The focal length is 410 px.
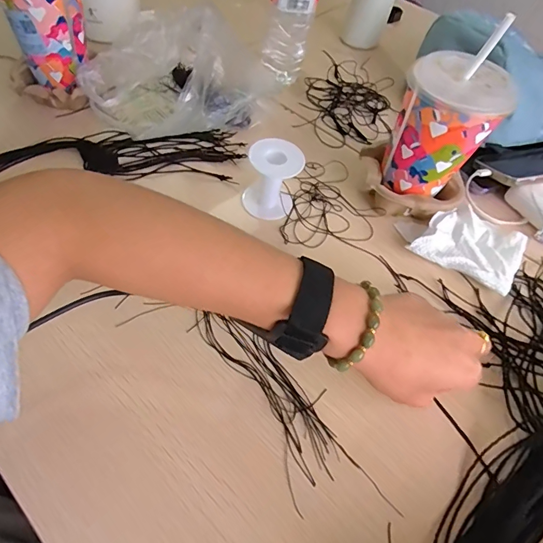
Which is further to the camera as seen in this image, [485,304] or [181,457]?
[485,304]

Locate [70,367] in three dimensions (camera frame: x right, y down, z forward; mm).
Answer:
(-168, 79, 330)

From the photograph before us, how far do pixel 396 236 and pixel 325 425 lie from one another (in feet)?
0.745

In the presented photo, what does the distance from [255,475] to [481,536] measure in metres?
0.161

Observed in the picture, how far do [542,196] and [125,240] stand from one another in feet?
1.605

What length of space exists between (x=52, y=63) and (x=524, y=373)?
1.951 ft

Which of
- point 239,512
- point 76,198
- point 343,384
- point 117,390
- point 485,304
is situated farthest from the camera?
point 485,304

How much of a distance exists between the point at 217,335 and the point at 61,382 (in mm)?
133

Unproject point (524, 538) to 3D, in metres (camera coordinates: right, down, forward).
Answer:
(0.174, 0.184, 0.314)

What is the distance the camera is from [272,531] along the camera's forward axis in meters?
0.296

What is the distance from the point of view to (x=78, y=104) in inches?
19.80

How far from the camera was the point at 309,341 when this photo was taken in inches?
10.43

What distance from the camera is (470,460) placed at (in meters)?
0.344

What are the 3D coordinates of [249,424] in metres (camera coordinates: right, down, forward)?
(-0.019, 0.119, 0.329)

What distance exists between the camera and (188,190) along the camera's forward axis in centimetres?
46.3

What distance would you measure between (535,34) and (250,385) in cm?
173.1

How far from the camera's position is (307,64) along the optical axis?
0.623 m

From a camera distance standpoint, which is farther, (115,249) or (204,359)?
(204,359)

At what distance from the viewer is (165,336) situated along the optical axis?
36.0 centimetres

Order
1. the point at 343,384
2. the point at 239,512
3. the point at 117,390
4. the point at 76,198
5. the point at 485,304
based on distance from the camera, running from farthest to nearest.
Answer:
the point at 485,304
the point at 343,384
the point at 117,390
the point at 239,512
the point at 76,198

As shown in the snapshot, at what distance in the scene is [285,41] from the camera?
0.589 meters

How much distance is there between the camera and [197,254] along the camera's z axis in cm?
24.8

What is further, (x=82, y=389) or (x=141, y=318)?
(x=141, y=318)
